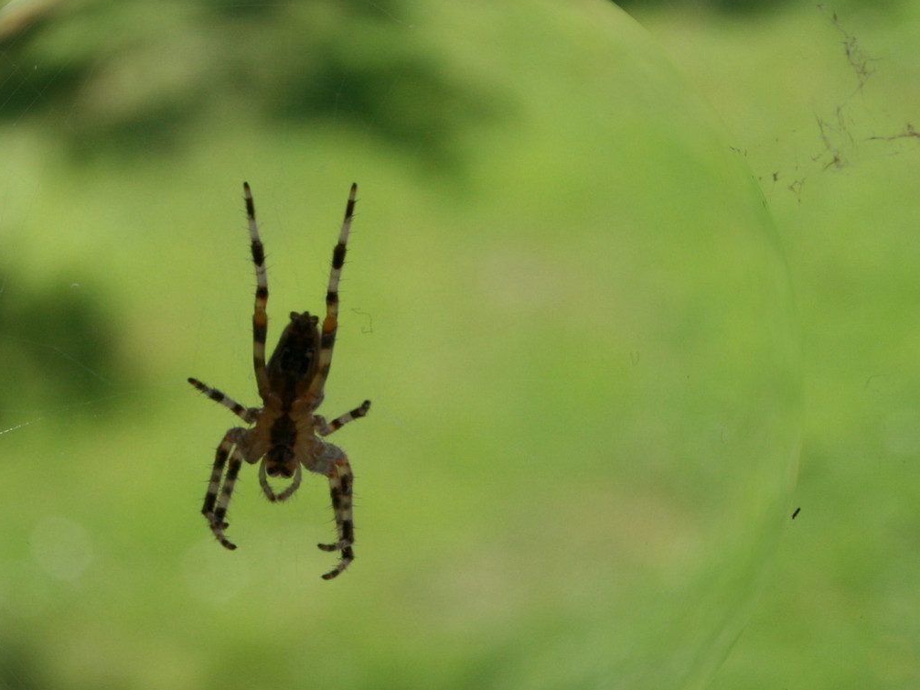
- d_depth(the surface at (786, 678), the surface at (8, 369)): 3.2 centimeters
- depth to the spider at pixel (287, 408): 10.4 centimeters
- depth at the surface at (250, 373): 10.0 centimeters
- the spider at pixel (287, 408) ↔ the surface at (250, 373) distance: 0.5 centimeters
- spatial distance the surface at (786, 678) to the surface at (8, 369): 7.4 centimeters
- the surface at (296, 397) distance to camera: 10.2 centimeters
